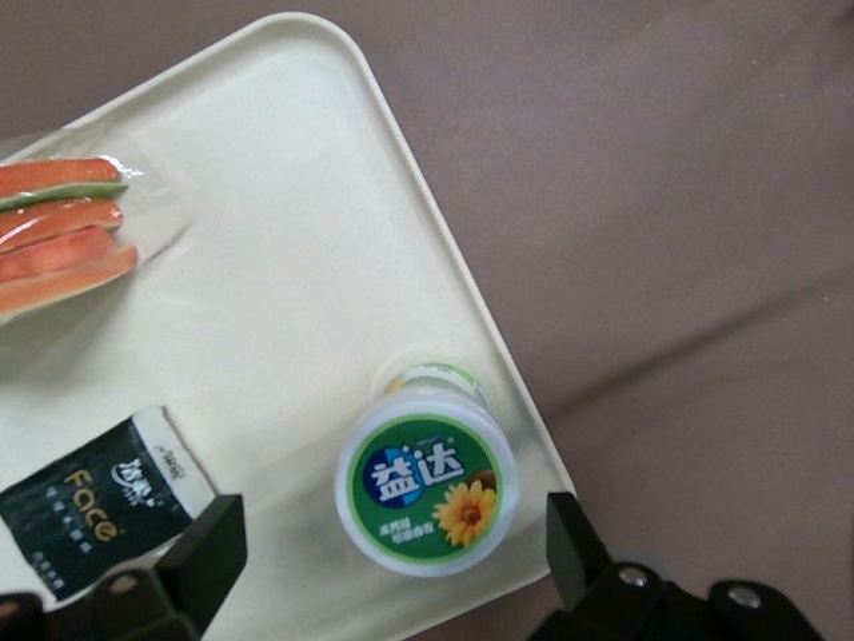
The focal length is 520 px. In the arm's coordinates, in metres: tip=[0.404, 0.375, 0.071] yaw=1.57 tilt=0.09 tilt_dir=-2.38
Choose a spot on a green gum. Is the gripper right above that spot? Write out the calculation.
Green gum: at (429, 489)
Going straight down, the gripper lands at: (400, 498)
Error right in the picture ≈ 0.009 m
Error up in the picture ≈ 0.005 m
Picture right, in the arm's axes = (cos(yaw), sin(yaw)) = (cos(1.57), sin(1.57)) = (0.001, 1.000)
Picture up, in the arm's axes = (-sin(yaw), cos(yaw)) = (-1.000, 0.001)
Move = error right · picture right + error up · picture up = 0.009 · (0.001, 1.000) + 0.005 · (-1.000, 0.001) = (-0.005, 0.009) m
Target = tip + move = (0.404, 0.375) + (-0.005, 0.009) = (0.399, 0.384) m
Length of the move = √((-0.005)² + 0.009²) = 0.010 m
Lined up (within 0.02 m)? 0.010 < 0.02, so yes
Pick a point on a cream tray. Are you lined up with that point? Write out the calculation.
Cream tray: at (294, 253)
Going straight down, the gripper lands at: (400, 498)
Error right in the picture ≈ -0.056 m
Error up in the picture ≈ 0.081 m
Picture right, in the arm's axes = (cos(yaw), sin(yaw)) = (cos(1.57), sin(1.57)) = (0.001, 1.000)
Picture up, in the arm's axes = (-sin(yaw), cos(yaw)) = (-1.000, 0.001)
Move = error right · picture right + error up · picture up = -0.056 · (0.001, 1.000) + 0.081 · (-1.000, 0.001) = (-0.081, -0.056) m
Target = tip + move = (0.404, 0.375) + (-0.081, -0.056) = (0.323, 0.319) m
Length of the move = √((-0.081)² + (-0.056)²) = 0.098 m
Lined up (within 0.02 m)? 0.098 ≥ 0.02, so no
